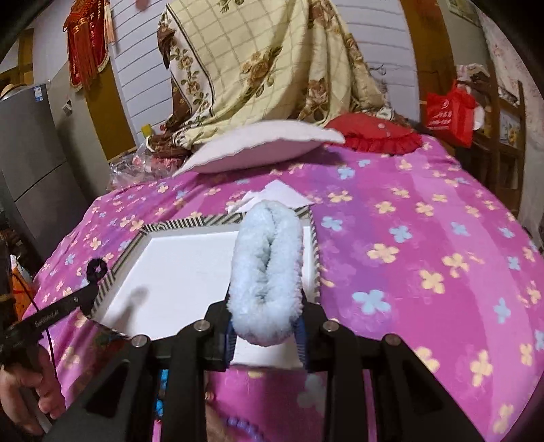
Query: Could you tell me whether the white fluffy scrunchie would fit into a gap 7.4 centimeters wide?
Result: Yes
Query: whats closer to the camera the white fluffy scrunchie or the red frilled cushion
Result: white fluffy scrunchie
